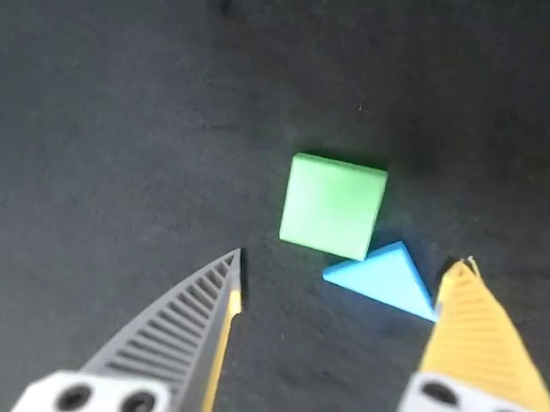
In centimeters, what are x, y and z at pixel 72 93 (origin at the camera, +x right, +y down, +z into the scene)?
(-8.3, -4.6, 16.9)

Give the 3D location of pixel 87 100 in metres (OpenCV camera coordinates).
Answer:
(-0.076, -0.043, 0.168)

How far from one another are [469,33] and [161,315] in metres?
0.120

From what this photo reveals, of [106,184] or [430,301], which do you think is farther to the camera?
[106,184]

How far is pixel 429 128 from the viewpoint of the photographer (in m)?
0.133

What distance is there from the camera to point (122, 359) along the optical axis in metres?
0.082

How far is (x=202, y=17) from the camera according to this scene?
14.2cm

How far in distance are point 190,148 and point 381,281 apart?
0.095 metres

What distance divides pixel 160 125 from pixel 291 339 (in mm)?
111

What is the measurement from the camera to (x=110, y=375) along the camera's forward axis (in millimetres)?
77

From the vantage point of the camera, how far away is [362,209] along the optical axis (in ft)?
0.474

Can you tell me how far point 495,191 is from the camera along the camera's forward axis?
133 mm

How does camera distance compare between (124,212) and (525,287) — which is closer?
(525,287)

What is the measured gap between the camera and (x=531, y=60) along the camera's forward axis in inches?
4.62

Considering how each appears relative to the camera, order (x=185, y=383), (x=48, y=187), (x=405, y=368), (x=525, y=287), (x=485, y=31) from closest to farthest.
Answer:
(x=185, y=383)
(x=485, y=31)
(x=525, y=287)
(x=405, y=368)
(x=48, y=187)

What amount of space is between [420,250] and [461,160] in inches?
1.47

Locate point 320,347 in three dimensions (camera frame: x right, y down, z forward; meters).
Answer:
(0.025, 0.065, 0.175)

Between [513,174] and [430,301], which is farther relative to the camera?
[430,301]

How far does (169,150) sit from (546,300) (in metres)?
0.154

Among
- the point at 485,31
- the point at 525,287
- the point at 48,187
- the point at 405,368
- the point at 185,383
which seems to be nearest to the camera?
the point at 185,383

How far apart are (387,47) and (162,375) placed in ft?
0.379

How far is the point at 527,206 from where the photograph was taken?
0.433ft

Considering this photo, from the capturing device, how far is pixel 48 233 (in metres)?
0.201
